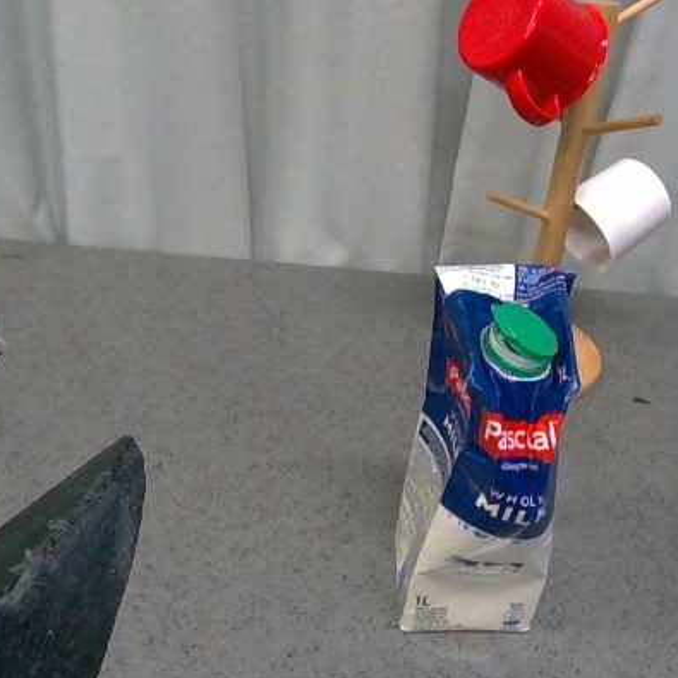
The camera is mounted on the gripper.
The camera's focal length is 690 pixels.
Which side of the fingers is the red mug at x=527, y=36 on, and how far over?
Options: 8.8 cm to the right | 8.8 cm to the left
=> 8.8 cm to the right
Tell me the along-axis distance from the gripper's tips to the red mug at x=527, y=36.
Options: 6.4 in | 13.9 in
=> 13.9 in
